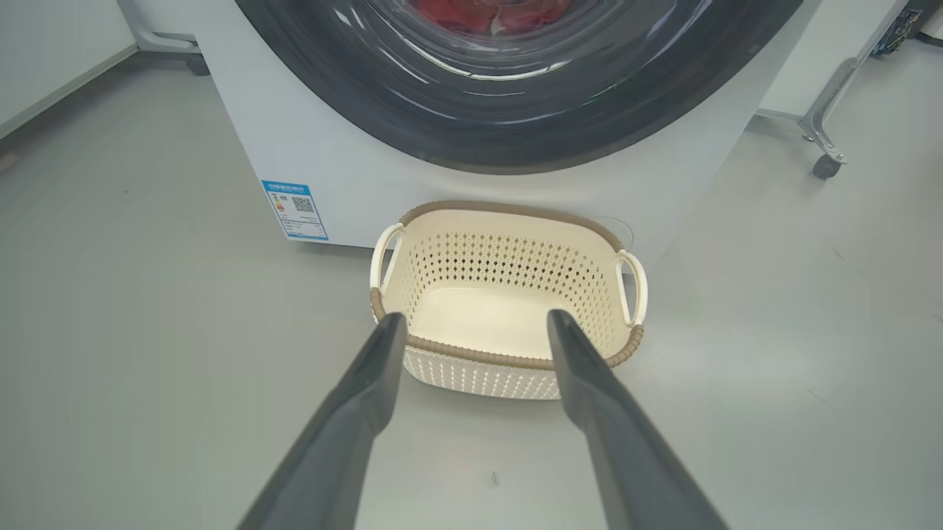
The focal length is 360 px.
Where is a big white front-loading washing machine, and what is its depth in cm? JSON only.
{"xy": [568, 105], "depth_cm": 33.3}
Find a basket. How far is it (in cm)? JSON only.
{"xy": [496, 263], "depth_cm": 54.8}
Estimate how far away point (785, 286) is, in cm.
64.3
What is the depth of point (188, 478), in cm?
38.2
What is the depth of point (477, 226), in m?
0.498
